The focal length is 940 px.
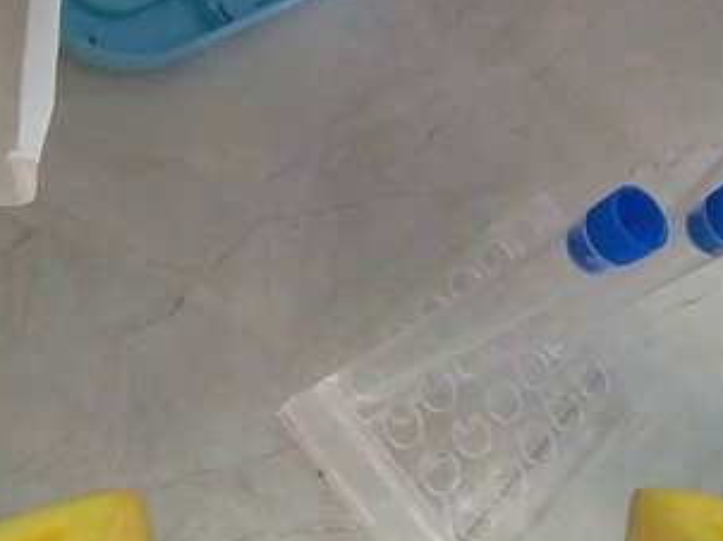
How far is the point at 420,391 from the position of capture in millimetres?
348

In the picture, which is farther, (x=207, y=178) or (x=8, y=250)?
(x=207, y=178)

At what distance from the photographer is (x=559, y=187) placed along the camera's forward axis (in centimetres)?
42.4

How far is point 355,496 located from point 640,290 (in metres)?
0.176

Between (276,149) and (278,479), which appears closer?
(278,479)

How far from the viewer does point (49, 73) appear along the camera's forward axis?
0.148 metres

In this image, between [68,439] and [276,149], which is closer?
[68,439]

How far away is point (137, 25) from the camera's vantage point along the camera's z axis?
0.348 metres

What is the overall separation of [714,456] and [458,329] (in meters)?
0.144

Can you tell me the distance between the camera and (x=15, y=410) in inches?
11.30

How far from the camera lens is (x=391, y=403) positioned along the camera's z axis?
1.114 feet

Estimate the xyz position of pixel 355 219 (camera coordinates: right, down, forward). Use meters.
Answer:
(-0.002, -0.020, 0.367)

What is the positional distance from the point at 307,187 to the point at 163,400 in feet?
0.328

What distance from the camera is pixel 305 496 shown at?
32.0 cm

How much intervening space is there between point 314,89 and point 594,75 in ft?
0.529

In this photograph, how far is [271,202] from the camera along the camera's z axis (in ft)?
1.156

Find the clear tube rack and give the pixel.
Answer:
[468,434]

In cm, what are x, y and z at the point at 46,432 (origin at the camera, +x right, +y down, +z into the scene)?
(-9.4, 4.8, 28.9)
